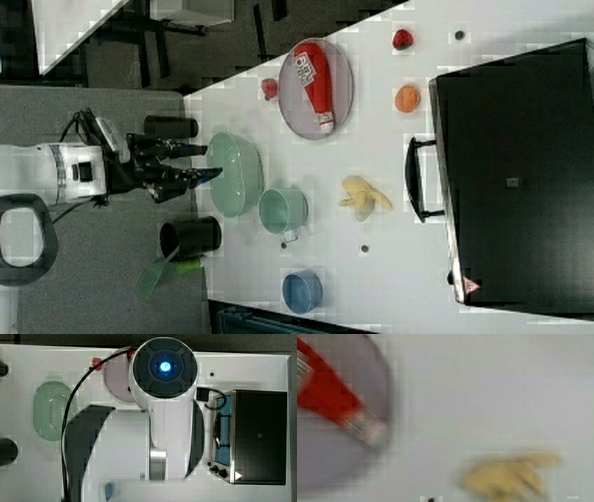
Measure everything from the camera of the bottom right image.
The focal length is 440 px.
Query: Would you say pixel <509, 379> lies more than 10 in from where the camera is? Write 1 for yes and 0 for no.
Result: 1
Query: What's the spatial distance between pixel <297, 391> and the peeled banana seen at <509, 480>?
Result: 12.0 in.
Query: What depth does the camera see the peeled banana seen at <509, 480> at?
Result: 23.5 in.
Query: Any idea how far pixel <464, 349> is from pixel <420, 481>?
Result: 7.5 in.
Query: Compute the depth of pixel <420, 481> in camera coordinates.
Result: 23.2 in.
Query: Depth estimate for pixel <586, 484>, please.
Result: 23.7 in.
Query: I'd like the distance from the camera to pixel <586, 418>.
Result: 24.0 in.
